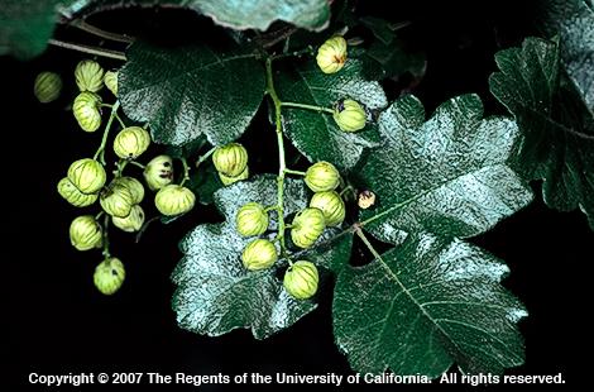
Estimate the green leaf @ [429, 310]'s real width, not how big it looks in the image. Round it.
3 cm
